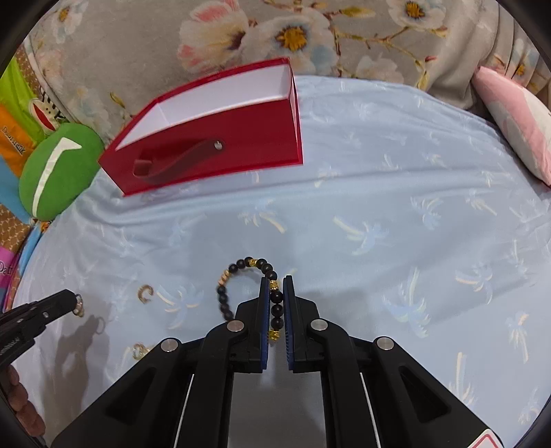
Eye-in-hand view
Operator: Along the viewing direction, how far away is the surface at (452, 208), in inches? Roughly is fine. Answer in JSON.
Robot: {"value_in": 7}
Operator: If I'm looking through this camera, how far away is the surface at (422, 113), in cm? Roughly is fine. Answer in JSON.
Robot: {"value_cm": 31}
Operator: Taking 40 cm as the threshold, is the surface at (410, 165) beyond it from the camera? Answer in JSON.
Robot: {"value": false}
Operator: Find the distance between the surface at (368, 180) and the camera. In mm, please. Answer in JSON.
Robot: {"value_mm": 217}
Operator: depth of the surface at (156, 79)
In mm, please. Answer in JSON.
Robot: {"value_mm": 365}
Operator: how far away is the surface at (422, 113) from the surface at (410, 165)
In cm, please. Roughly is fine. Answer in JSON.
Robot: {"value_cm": 21}
